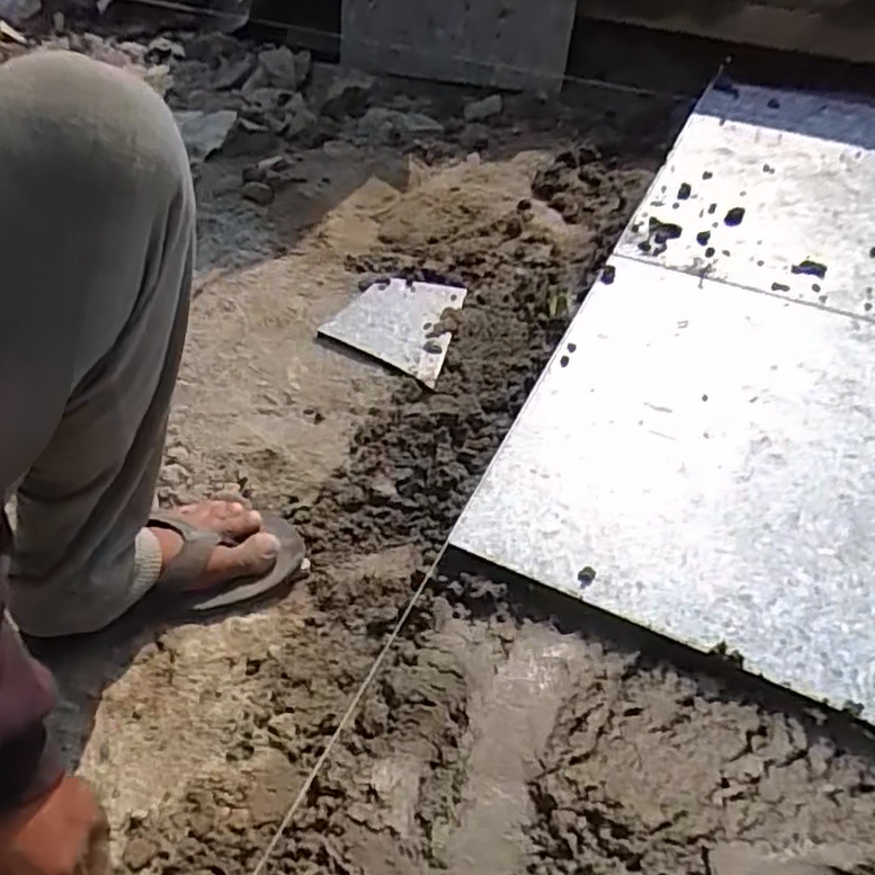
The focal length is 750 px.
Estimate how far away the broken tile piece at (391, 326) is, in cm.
83.1
